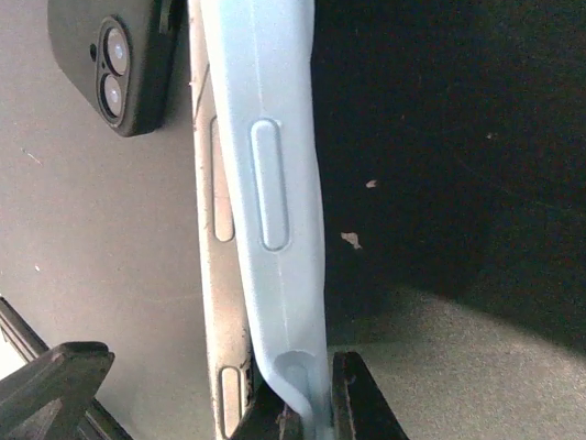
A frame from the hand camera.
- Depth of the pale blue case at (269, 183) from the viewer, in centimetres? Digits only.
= 5.7
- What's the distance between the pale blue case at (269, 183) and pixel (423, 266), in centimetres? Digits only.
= 6.3
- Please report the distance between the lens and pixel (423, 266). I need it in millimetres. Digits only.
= 106
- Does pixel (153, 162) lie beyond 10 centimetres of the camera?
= yes
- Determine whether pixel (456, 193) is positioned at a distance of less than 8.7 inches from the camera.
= yes
